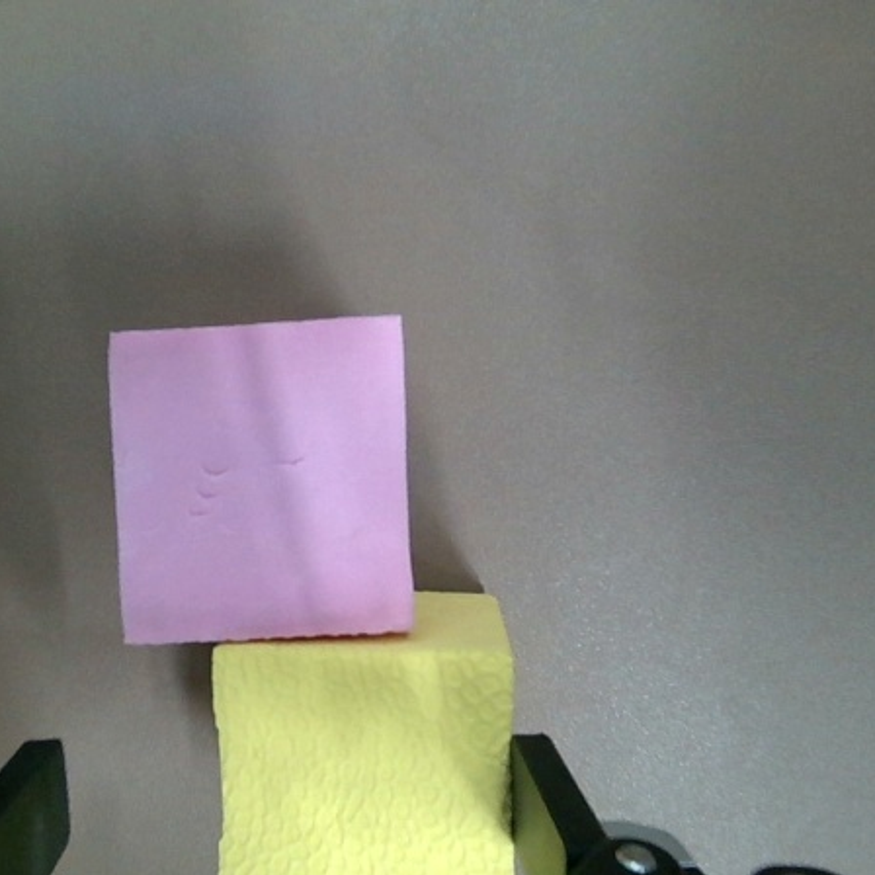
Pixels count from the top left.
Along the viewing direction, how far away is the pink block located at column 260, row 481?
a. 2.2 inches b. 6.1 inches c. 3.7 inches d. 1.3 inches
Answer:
b. 6.1 inches
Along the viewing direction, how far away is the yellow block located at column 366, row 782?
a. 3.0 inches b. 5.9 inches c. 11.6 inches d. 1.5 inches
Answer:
b. 5.9 inches
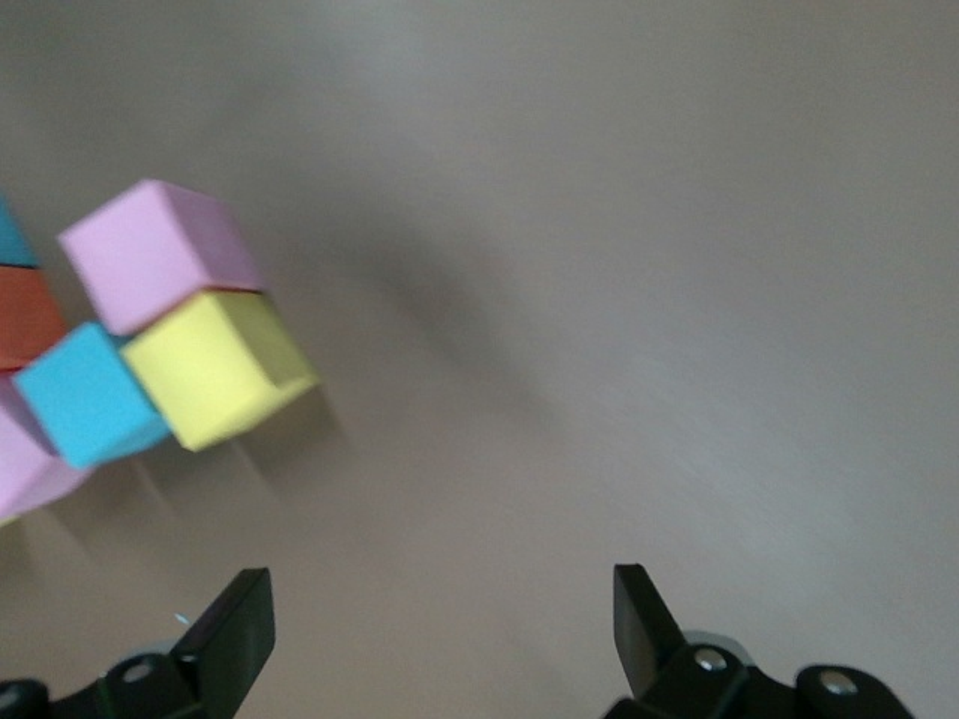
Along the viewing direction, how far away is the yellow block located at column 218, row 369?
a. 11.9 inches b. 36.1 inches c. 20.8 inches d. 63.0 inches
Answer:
a. 11.9 inches
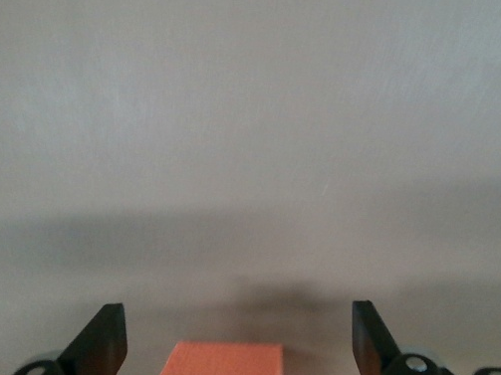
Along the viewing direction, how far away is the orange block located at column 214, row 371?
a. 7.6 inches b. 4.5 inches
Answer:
a. 7.6 inches
